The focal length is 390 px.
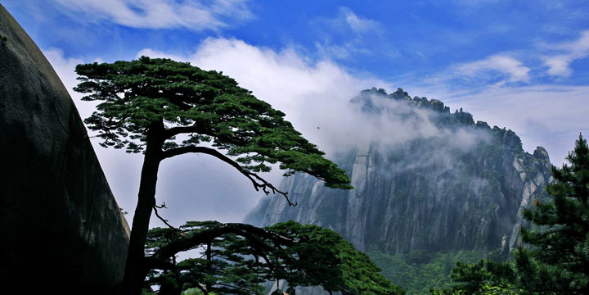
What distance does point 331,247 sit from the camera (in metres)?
9.22

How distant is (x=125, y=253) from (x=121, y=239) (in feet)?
1.82

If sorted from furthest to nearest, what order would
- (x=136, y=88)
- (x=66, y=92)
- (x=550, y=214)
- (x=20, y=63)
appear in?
(x=550, y=214) → (x=136, y=88) → (x=66, y=92) → (x=20, y=63)

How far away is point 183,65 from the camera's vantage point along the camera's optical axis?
1074cm

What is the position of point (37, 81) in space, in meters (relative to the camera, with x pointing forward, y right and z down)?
(6.95, -4.57, -1.17)

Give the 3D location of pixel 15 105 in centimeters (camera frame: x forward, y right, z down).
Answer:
(631, -449, -68)

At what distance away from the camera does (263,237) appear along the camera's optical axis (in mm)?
10062

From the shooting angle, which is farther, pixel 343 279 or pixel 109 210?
pixel 109 210

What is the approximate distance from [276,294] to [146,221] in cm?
395

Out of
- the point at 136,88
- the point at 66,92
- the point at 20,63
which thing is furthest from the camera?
the point at 136,88

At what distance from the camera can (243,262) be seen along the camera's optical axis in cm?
1124

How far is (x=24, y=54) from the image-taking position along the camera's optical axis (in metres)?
6.74

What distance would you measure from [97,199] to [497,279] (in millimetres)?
12024

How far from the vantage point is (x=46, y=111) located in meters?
7.12

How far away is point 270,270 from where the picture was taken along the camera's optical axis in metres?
9.76

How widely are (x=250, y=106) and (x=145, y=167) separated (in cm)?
332

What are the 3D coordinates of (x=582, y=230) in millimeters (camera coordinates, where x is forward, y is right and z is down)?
(10984, 8078, 2333)

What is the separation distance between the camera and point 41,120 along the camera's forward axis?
693cm

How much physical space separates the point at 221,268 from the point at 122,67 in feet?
20.4

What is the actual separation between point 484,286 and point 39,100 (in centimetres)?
1520

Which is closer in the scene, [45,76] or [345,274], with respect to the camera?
[45,76]

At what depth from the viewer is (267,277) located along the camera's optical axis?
32.8 ft

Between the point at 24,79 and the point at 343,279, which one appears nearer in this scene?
the point at 24,79
